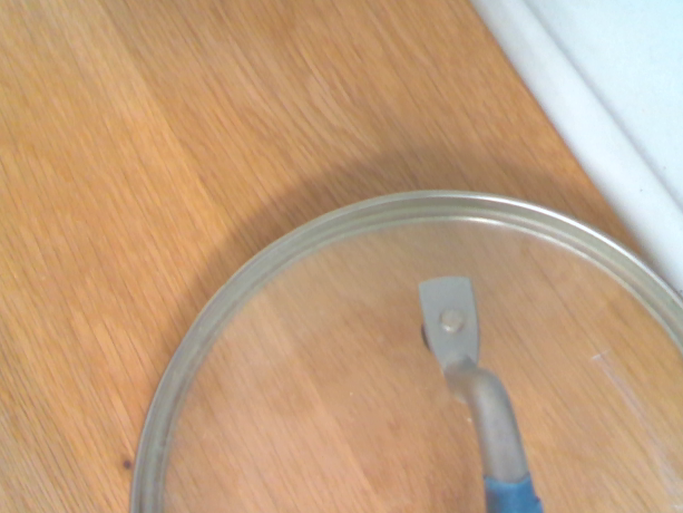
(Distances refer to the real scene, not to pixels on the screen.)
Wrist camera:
> Please determine how far apart the point at column 159, row 279 and the point at column 562, row 423 are. Reply in plain English.
The point at column 562, row 423 lies at a distance from the point at column 159, row 279 of about 11.8 cm.
> What's the as-the-crow-flies distance from the point at column 472, row 13 to the point at column 192, row 196? Reply in plain English.
The actual distance between the point at column 472, row 13 and the point at column 192, row 196 is close to 10.4 cm.
> Is the camera closer to the point at column 159, row 279 than to the point at column 618, row 69?
Yes.
> Depth-wise, which is further back, the point at column 189, row 360 or the point at column 472, row 13? Reply in plain English.
When the point at column 189, row 360 and the point at column 472, row 13 are compared by camera distance, the farther is the point at column 472, row 13.
> Is the point at column 192, row 196 out past 34 cm from the camera?
No.
